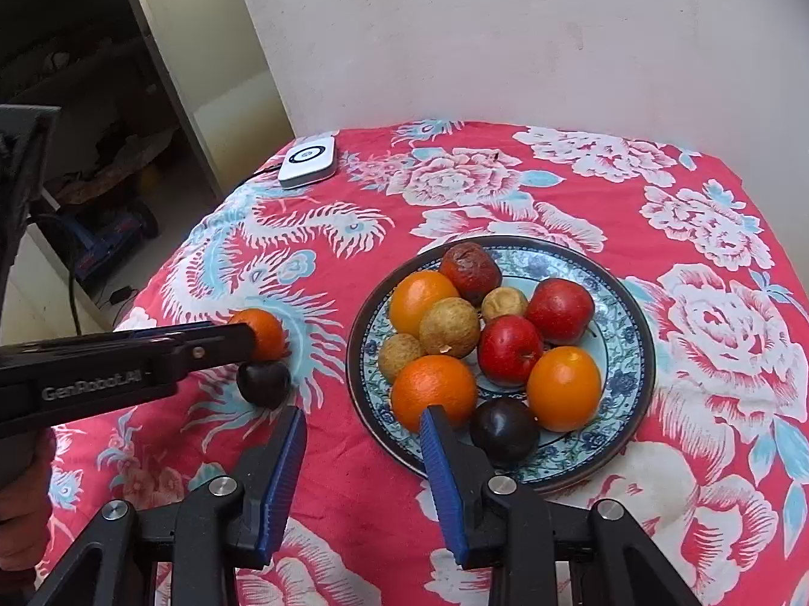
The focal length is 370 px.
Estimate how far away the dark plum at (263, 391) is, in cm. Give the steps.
True size ~ 2.4 cm
Edge pixels: (262, 362), (265, 409)
Apparent size = sqrt((265 - 262)**2 + (409 - 362)**2) = 47 px
Distance from the camera = focal length * true size / apparent size = 370 * 2.4 / 47 = 18.9 cm
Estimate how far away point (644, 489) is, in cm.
10.8
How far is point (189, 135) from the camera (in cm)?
125.2
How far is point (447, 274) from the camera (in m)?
0.181
